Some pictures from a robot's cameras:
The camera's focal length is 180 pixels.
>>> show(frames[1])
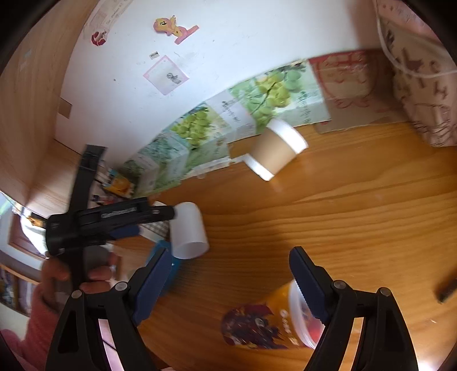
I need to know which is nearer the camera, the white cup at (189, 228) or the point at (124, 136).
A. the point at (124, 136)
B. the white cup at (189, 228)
B.
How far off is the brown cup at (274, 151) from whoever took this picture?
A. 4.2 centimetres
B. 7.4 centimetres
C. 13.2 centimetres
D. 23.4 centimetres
D.
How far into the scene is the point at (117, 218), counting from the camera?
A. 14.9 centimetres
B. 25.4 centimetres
A.
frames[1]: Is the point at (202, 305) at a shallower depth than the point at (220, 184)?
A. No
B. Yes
B.
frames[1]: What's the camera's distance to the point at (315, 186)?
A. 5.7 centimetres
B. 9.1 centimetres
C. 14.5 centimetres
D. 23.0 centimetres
D.
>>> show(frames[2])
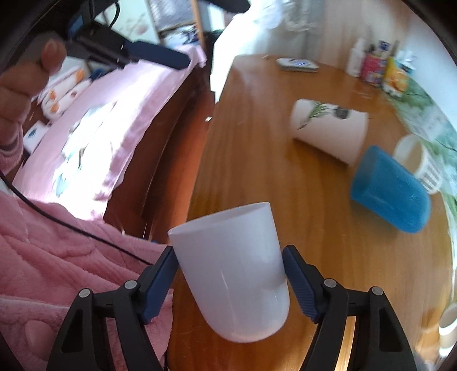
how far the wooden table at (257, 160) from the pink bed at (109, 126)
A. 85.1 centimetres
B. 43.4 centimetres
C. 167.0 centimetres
A.
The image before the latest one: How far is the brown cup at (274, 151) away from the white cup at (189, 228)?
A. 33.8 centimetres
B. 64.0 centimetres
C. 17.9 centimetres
C.
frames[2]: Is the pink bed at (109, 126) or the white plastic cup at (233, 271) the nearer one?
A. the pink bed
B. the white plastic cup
B.
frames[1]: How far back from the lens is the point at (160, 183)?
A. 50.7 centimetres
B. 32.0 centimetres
A.
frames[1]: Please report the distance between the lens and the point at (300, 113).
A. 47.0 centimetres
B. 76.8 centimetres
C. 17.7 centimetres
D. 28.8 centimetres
D.
